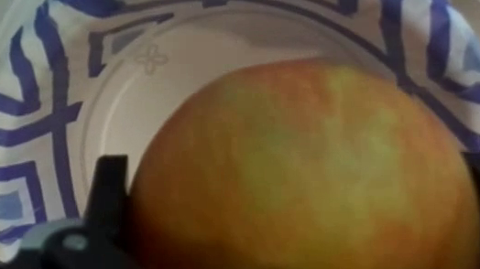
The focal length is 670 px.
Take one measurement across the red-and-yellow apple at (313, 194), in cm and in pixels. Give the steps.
True span ≈ 6.9 cm
Edges: (131, 202), (475, 188)
Apparent span = √((475 - 131)² + (202 - 188)²) = 344 px
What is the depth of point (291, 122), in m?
0.13
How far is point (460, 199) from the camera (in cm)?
12.9
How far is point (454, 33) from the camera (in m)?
0.17
